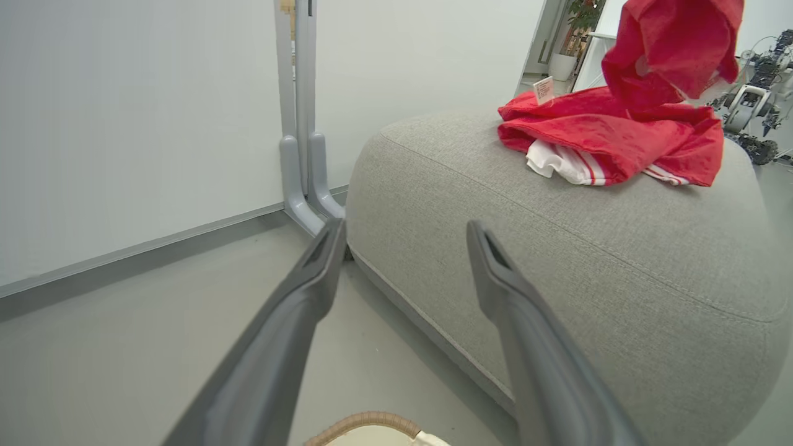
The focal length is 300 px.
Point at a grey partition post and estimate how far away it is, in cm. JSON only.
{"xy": [310, 137], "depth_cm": 67.5}
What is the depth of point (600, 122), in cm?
35.2
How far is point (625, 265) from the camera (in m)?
0.27
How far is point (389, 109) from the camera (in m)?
0.81
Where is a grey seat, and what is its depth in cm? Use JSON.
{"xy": [642, 253], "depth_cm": 26.9}
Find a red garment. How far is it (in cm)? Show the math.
Position in the image: (667, 137)
Edges: (498, 134), (723, 137)
Span in the image = sqrt((723 - 498)**2 + (137 - 134)**2) = 225 px
True span ~ 27.5 cm
Distance from the camera = focal length * true span / span in the image = 300 * 27.5 / 225 = 36.7 cm
